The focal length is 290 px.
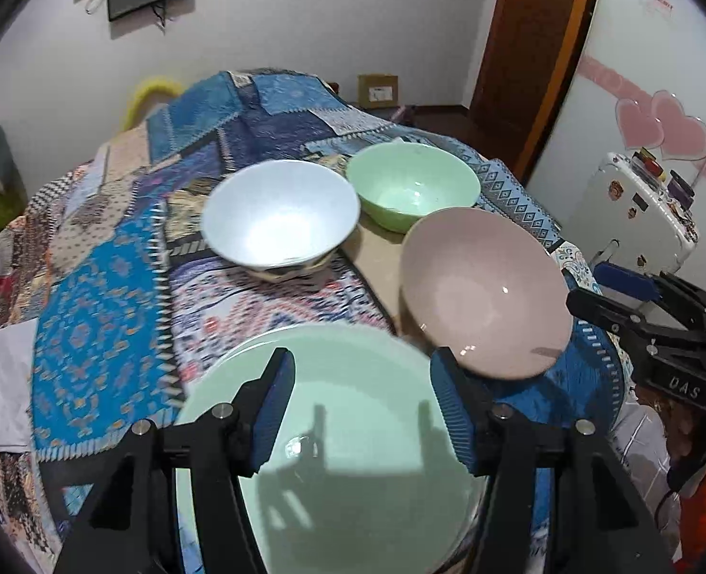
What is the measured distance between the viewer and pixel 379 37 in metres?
1.25

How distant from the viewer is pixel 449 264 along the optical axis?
0.858 feet

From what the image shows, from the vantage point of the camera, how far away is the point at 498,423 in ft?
0.23

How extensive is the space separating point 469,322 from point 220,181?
331 mm

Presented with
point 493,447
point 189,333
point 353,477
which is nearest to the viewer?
point 493,447

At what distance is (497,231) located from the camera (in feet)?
0.82

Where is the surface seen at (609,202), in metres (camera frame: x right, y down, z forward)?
(0.698, -0.228, 0.545)

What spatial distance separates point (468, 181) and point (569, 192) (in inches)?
42.26

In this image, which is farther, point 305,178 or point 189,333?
point 305,178

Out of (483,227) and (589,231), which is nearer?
(483,227)

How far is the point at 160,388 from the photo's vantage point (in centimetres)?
18.5

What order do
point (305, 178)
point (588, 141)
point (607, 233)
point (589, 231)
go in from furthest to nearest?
1. point (588, 141)
2. point (589, 231)
3. point (607, 233)
4. point (305, 178)

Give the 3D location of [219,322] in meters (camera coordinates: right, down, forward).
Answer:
(-0.107, 0.029, 0.216)

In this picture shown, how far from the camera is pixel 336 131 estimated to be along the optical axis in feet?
1.61

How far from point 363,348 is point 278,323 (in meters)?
0.07

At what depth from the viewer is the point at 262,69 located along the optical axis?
0.60 metres

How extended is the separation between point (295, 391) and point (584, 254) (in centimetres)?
90.1

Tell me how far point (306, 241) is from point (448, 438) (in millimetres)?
214

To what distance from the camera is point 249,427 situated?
0.235 ft

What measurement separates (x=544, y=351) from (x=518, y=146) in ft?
6.56

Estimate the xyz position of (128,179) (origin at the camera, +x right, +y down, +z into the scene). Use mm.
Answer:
(-490, -227, 467)

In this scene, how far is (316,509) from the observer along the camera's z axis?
14.5 cm

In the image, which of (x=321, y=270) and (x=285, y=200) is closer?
(x=321, y=270)
